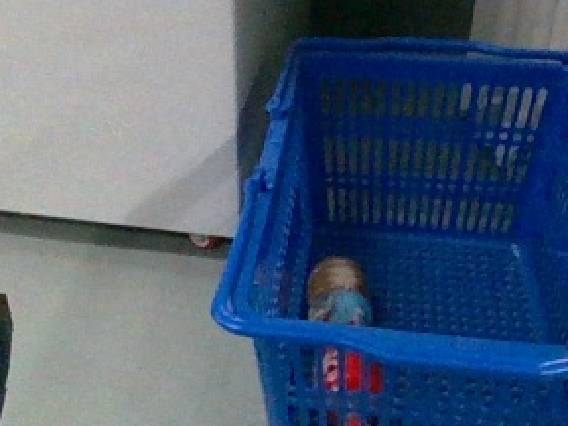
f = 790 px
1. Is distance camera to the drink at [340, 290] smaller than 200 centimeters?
Yes
